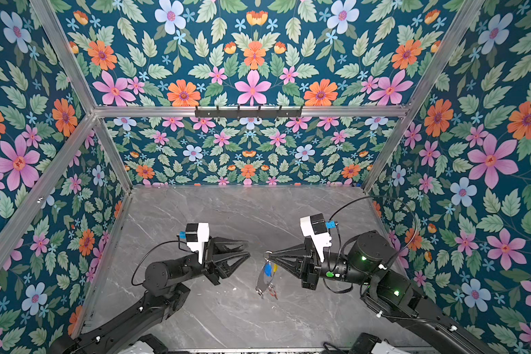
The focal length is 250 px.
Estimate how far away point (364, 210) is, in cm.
114.5
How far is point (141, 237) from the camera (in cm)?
105.3
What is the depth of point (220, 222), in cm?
109.9
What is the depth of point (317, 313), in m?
0.861
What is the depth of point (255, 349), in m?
0.787
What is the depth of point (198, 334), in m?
0.820
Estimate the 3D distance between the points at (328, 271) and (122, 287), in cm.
74.3
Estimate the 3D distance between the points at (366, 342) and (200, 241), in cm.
53.4
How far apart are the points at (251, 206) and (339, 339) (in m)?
0.613
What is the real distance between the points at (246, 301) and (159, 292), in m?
0.430
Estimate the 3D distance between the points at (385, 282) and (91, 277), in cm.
99.3
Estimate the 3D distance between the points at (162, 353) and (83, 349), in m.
0.284
